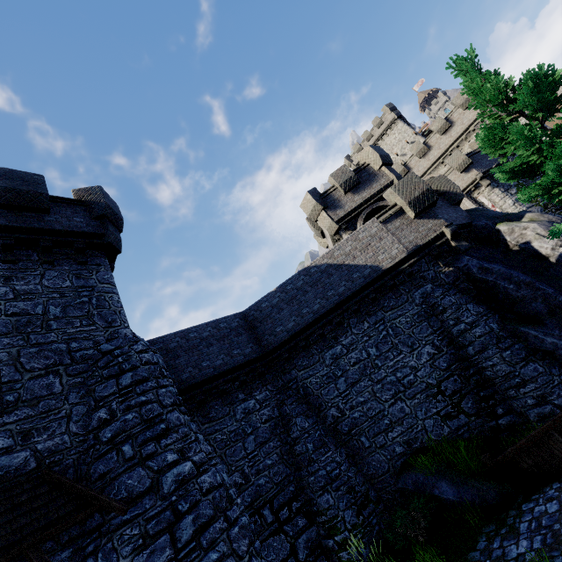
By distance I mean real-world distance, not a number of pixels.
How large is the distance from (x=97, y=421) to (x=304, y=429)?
7.69 metres

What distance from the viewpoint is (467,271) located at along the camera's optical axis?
12281 millimetres

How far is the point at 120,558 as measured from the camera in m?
5.77

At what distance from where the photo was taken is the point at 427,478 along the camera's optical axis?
32.5ft

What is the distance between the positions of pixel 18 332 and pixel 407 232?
1505 centimetres

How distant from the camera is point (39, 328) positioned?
834 centimetres

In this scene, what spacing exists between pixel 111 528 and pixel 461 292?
13807mm

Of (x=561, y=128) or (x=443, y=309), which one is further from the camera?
(x=443, y=309)

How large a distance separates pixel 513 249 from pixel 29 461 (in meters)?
18.0

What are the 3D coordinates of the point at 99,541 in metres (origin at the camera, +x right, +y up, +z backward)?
(-3.93, -5.64, -6.09)

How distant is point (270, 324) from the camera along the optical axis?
14078 mm

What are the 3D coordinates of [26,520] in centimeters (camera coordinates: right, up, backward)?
(-489, -461, -541)

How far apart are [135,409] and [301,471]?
23.2ft

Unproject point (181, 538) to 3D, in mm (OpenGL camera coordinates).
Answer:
(-2208, -5711, -6227)

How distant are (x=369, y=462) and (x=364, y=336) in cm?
507

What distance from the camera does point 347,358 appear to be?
12945mm

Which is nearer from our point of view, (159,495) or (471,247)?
(159,495)

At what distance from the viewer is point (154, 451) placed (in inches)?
287

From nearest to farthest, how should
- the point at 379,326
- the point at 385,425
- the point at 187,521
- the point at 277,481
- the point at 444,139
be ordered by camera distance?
the point at 187,521 < the point at 277,481 < the point at 385,425 < the point at 379,326 < the point at 444,139

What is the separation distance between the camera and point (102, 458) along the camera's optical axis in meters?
6.98

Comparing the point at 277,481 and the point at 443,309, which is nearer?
the point at 277,481

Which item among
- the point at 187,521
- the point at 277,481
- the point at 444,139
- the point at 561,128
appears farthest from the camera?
the point at 444,139

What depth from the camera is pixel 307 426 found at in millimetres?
11875
